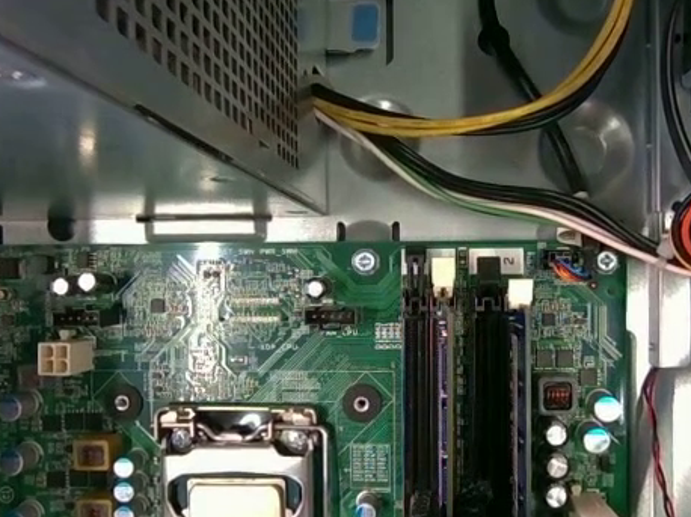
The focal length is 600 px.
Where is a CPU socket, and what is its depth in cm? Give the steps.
Pixel: (246, 472)
Edge pixels: (163, 511), (328, 502)
Size in the image = sqrt((328 - 163)^2 + (511 - 502)^2) = 165 px
Real size: about 5.0 cm
Distance from the camera = focal length * real size / size in the image = 600 * 5.0 / 165 = 18.2 cm
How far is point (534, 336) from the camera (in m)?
0.18
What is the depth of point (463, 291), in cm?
16.9
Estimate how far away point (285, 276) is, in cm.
18.4
